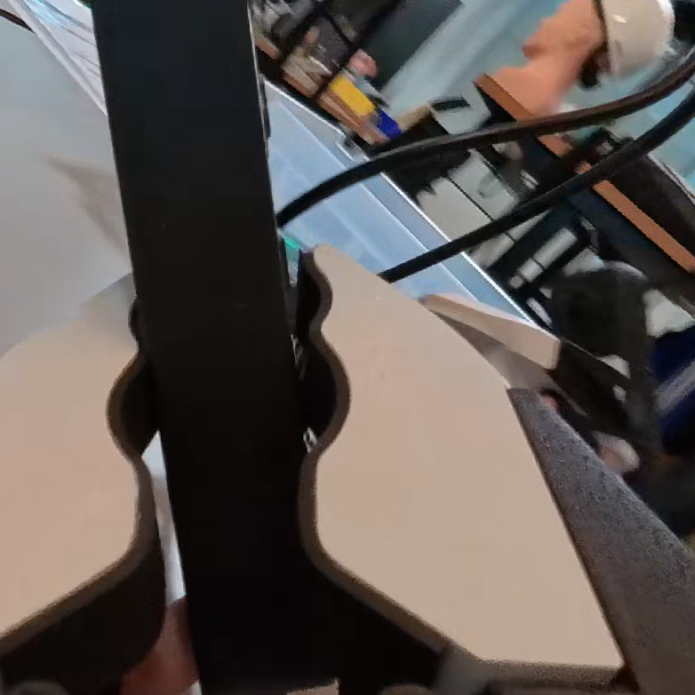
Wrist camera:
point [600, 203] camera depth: 177.8 centimetres
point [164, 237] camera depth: 9.6 centimetres
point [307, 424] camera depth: 10.8 centimetres
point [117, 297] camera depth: 11.1 centimetres
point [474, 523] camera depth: 8.1 centimetres
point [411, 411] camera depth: 9.5 centimetres
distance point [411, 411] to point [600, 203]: 180.5 centimetres
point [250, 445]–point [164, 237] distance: 3.2 centimetres
